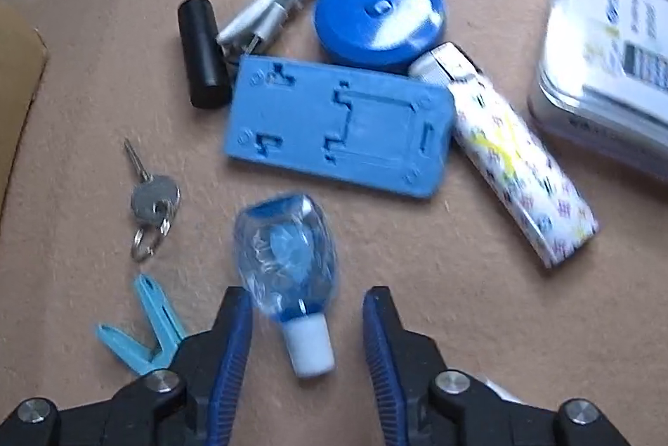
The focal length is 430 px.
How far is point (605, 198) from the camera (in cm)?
12.5
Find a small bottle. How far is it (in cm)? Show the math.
Location: (289, 263)
Edge pixels: (265, 200), (328, 373)
Size in the image = √((328 - 265)² + (373 - 200)²) = 184 px
Actual size ≈ 5.9 cm
Depth = focal length · actual size / size in the image = 430 · 5.9 / 184 = 13.8 cm
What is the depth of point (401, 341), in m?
0.091
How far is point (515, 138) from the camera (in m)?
0.129
